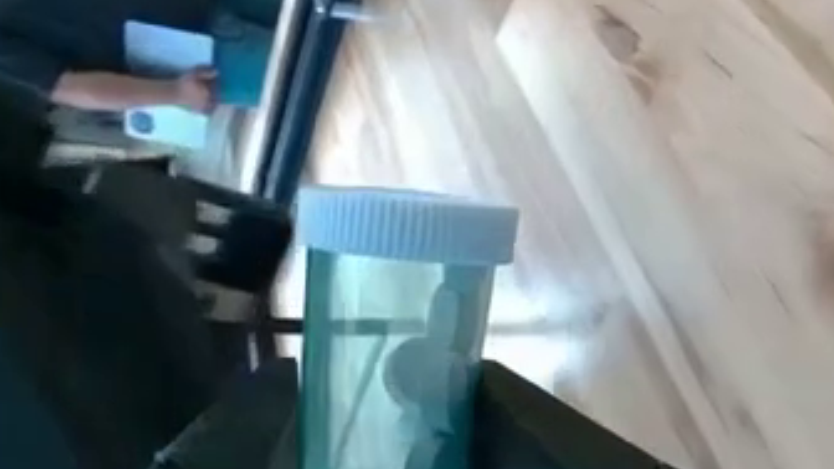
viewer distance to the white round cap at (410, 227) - 0.087 m.
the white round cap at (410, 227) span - 0.025 m.
